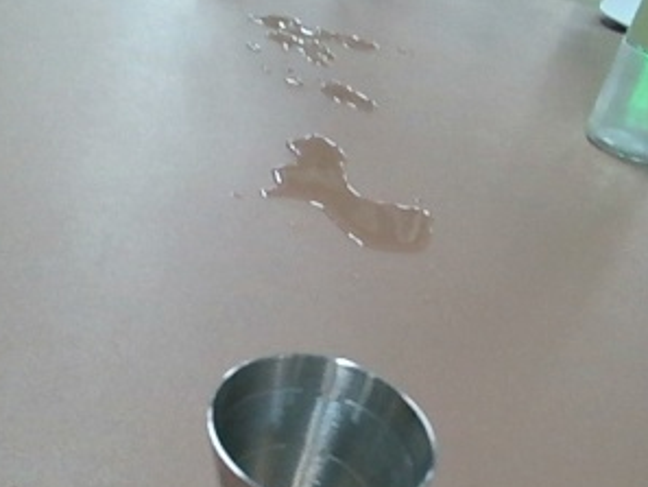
In camera coordinates, the surface at <147, 182> has a depth of 0.50 meters.
Between the surface at <310, 433> and the surface at <60, 236>, the lens is nearest to the surface at <310, 433>.
The surface at <188, 1> lies at roughly 0.83 meters from the camera.
The range from the camera to the surface at <505, 341> is 0.44 meters.
Along the camera's viewing axis, the surface at <62, 129> is 0.53 meters out.
The Euclidean distance from the surface at <147, 182> to the surface at <505, 341> measures 0.22 meters.
The photo places the surface at <199, 175> at a depth of 0.52 meters.
